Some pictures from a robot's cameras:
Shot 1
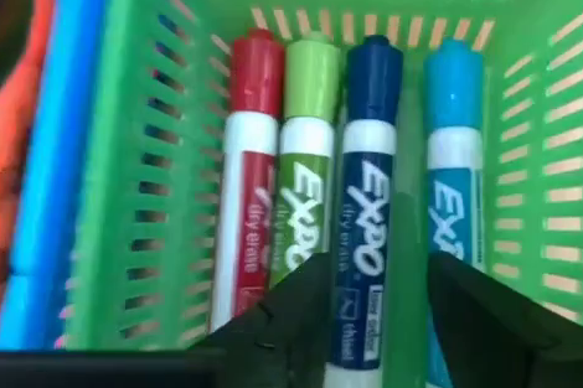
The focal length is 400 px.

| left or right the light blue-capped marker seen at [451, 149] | right |
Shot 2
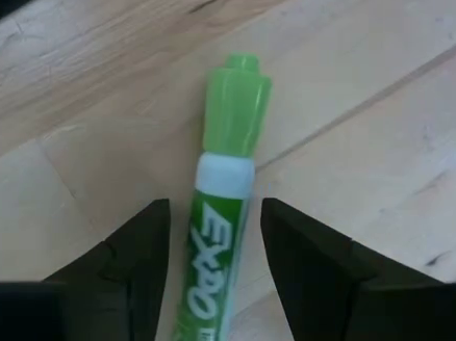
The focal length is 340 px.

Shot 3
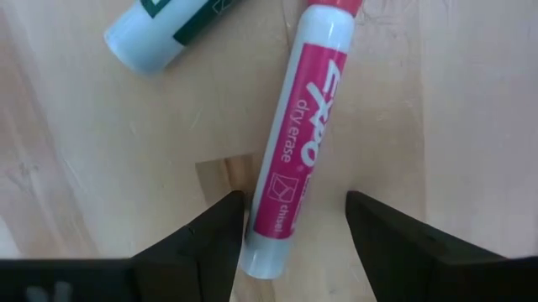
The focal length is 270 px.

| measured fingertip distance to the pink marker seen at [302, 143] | 1.2 inches |
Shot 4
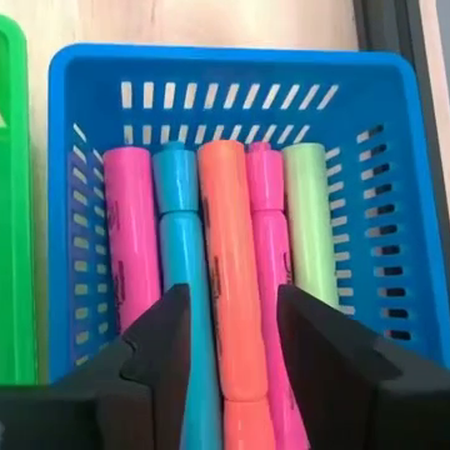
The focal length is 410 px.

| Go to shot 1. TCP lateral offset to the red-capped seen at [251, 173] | 1.5 inches to the left |
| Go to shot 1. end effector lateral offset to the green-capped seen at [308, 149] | 0.8 inches to the left |
